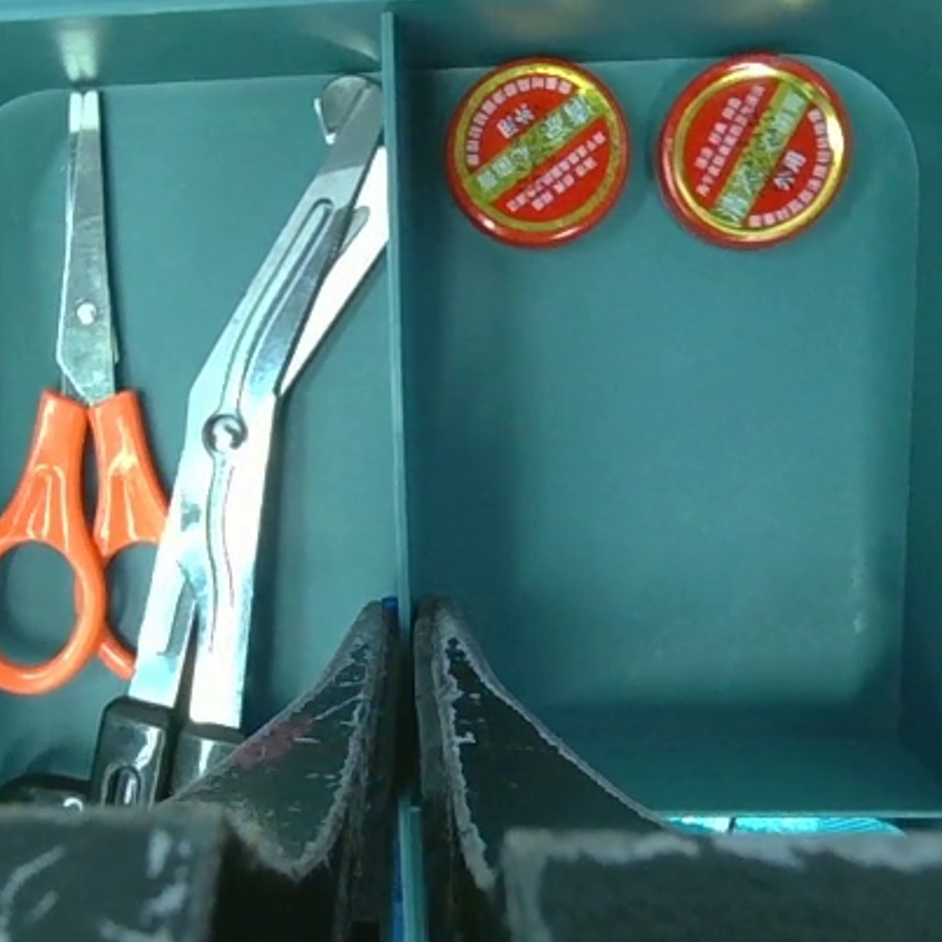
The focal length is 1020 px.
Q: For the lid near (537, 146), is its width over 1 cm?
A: yes
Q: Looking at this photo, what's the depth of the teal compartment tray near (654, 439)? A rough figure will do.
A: 15 cm
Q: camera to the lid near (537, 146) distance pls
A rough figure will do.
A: 14 cm
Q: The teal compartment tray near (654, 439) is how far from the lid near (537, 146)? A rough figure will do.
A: 5 cm
